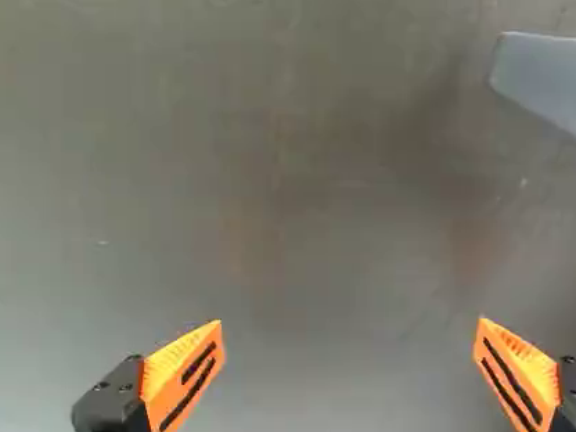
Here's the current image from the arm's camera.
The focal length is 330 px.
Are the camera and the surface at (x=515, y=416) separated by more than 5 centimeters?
yes
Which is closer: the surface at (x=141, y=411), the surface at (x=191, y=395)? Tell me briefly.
the surface at (x=141, y=411)
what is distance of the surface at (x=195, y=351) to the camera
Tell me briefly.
Estimated at 16.1 centimeters.
